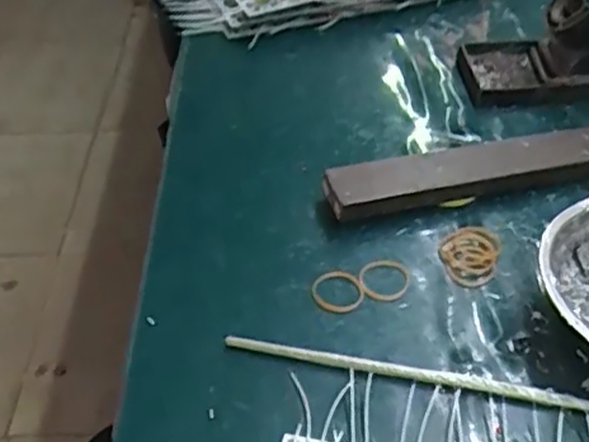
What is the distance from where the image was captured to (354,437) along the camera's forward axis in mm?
340

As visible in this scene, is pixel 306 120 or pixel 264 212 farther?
pixel 306 120

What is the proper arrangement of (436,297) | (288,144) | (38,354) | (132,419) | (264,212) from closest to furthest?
(132,419) < (436,297) < (264,212) < (288,144) < (38,354)

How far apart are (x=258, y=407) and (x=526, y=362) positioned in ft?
0.473

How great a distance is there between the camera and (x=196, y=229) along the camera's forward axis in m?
0.444

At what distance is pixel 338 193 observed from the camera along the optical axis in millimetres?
439

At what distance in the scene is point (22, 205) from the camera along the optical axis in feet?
4.442

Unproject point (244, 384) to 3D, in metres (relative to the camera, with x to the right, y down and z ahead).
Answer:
(-0.026, 0.085, 0.368)

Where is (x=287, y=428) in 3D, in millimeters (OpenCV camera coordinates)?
(-3, 103, 348)

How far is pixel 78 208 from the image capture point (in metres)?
1.361

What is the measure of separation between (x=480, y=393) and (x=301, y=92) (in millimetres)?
282

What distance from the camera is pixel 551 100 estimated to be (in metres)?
0.531

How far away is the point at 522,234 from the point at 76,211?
1074mm

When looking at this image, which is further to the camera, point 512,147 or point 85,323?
point 85,323

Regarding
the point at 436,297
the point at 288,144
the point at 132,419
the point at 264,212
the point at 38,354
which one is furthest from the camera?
the point at 38,354

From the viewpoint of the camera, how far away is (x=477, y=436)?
0.339 meters

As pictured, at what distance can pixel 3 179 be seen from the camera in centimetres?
134.6

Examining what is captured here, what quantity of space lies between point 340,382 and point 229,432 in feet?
0.202

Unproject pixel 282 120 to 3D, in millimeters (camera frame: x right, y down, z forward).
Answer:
(-9, -75, 534)

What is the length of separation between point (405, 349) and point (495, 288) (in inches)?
2.75

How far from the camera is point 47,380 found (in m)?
1.247

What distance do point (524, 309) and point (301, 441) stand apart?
0.151m

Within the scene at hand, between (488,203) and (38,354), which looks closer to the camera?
(488,203)
